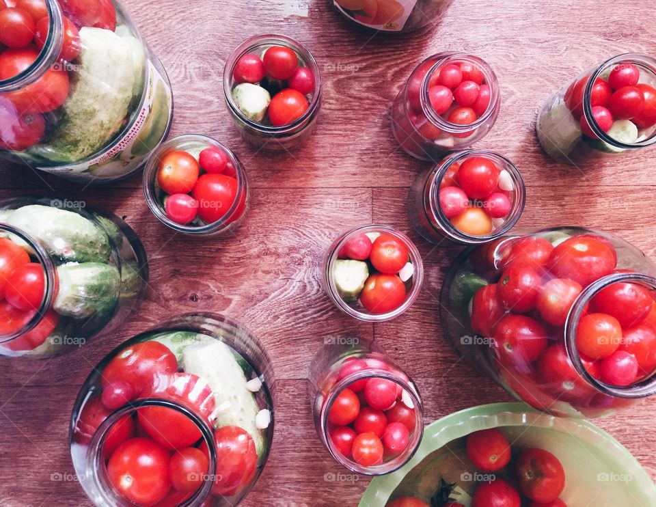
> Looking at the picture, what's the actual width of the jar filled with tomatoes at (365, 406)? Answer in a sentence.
The estimated width of the jar filled with tomatoes at (365, 406) is 8.9 centimeters.
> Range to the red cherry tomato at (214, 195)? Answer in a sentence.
The distance between the lens and the red cherry tomato at (214, 195) is 53.5 centimeters.
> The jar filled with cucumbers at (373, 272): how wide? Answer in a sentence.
The jar filled with cucumbers at (373, 272) measures 8.4 centimeters across.
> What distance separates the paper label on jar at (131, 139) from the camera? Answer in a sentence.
The camera sees the paper label on jar at (131, 139) at a depth of 51.5 centimeters.
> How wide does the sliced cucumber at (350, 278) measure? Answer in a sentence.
A gripper closing on the sliced cucumber at (350, 278) needs an opening of about 3.5 centimeters.
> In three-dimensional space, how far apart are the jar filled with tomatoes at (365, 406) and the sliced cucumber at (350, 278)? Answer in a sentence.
The Euclidean distance from the jar filled with tomatoes at (365, 406) to the sliced cucumber at (350, 278) measures 11.0 centimeters.
